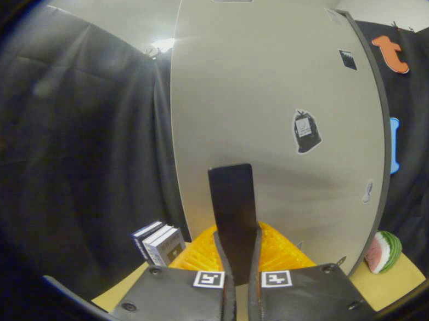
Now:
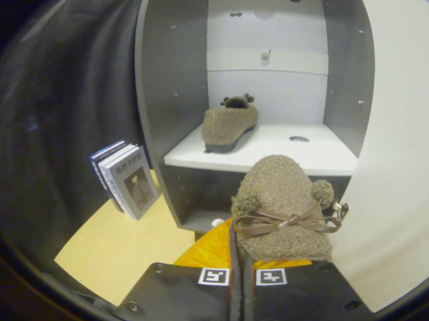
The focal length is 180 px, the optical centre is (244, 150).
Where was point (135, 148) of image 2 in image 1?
[174, 229]
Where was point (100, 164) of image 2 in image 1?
[144, 242]
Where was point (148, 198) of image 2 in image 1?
hidden
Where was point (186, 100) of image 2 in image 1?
hidden
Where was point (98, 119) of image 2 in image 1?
[127, 194]
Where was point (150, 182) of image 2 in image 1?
hidden
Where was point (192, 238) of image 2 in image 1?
hidden
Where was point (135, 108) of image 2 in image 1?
[161, 185]
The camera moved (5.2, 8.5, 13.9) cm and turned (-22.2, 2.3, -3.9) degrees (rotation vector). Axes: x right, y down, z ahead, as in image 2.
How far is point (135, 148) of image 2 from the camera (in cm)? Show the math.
In image 1: (174, 229)
Lens distortion: too large to triangulate
Depth by eye ≈ 51.4 cm
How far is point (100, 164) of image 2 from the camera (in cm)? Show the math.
In image 1: (144, 242)
Lens distortion: too large to triangulate
Depth by eye ≈ 40.4 cm
